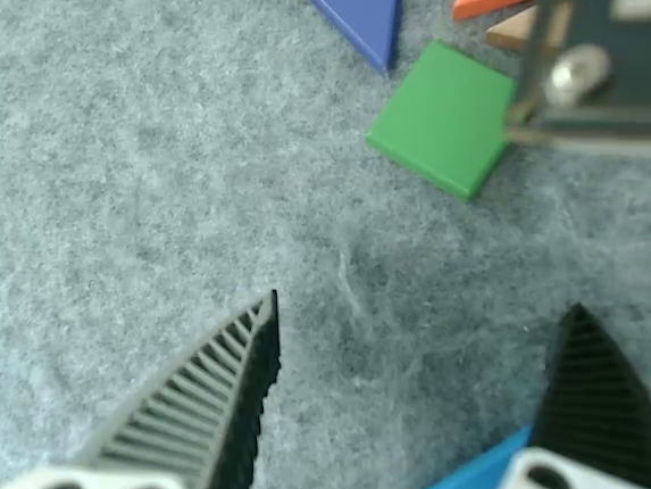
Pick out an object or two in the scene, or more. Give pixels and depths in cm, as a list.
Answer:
- green square (447, 118): 14.3 cm

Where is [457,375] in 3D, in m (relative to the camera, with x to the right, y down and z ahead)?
(0.036, 0.036, 0.140)

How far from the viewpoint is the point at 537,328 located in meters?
0.137

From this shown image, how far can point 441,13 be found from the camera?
0.159m

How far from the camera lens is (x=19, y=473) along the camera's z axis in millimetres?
167

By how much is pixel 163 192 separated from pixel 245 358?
0.300 feet

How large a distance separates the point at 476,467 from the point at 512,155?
0.277 feet

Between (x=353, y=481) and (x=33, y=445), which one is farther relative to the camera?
(x=33, y=445)

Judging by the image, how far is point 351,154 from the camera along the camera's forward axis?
0.159 m

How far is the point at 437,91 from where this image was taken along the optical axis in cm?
14.5

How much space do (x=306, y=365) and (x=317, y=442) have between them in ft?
0.070

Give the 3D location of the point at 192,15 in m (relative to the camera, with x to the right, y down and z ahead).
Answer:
(-0.048, -0.082, 0.184)

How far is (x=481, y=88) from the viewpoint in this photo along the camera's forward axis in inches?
5.61

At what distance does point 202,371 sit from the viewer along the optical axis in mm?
99

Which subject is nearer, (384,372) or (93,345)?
(384,372)

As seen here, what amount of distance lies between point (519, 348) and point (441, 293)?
2.5 centimetres

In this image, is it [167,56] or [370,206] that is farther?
[167,56]

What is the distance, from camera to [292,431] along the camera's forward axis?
14.8cm
